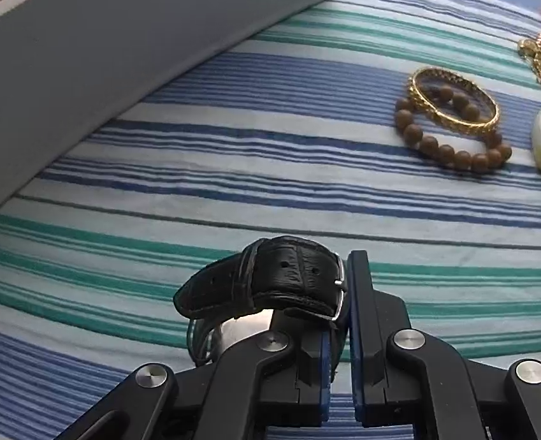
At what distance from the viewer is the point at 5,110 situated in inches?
5.99

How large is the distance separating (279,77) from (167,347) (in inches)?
6.59

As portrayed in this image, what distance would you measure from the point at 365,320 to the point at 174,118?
0.559 feet

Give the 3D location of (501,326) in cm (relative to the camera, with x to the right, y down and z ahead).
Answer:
(11.1, 5.7, 16.6)

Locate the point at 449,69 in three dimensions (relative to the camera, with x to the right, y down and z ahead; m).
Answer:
(0.126, -0.106, 0.243)

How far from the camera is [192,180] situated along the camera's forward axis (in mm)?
198

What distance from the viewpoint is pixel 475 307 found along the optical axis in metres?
0.17

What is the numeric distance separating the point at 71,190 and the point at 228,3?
14.0 cm

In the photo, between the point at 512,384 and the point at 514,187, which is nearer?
the point at 512,384

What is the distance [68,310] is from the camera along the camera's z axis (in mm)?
166

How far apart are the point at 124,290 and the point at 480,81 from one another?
263 millimetres

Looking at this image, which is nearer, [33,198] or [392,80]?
[33,198]

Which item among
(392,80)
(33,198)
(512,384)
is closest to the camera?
(512,384)

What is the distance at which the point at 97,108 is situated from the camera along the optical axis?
198mm

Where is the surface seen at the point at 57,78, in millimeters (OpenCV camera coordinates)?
(-108, -64, 164)

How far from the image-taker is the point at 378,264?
0.595 feet

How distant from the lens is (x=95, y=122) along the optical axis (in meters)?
0.20

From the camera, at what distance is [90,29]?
0.16 m

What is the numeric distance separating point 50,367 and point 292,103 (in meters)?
0.19

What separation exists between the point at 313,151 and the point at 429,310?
4.01 inches

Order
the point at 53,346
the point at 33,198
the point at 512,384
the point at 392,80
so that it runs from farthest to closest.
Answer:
1. the point at 392,80
2. the point at 33,198
3. the point at 53,346
4. the point at 512,384

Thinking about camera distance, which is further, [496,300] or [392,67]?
[392,67]

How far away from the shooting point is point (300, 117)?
218 mm
